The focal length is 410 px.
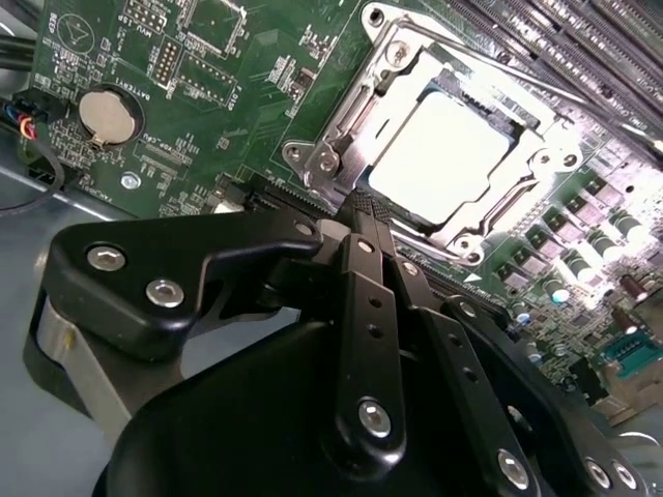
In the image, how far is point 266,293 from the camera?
0.350ft

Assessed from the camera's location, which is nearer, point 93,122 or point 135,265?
point 135,265

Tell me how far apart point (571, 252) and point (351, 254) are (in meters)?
0.13

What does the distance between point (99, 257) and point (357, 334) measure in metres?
0.05

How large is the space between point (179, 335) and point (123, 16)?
0.12 m

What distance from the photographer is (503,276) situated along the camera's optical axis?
0.620 feet

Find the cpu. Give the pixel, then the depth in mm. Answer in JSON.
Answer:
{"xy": [440, 155], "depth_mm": 153}

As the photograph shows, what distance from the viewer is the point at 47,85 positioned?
0.15 metres

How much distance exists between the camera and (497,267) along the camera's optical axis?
0.628 ft

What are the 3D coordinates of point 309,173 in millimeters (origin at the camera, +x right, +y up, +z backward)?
(-8, 29, -163)

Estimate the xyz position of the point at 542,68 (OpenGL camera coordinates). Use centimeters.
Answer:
(7.4, 6.2, -14.1)

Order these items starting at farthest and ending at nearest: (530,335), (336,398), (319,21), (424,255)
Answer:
(530,335)
(424,255)
(319,21)
(336,398)

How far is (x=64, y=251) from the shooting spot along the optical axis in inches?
2.72

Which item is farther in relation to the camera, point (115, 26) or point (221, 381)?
point (115, 26)

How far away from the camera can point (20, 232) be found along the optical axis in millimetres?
146

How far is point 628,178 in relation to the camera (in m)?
0.17

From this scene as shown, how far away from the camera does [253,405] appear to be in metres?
0.06
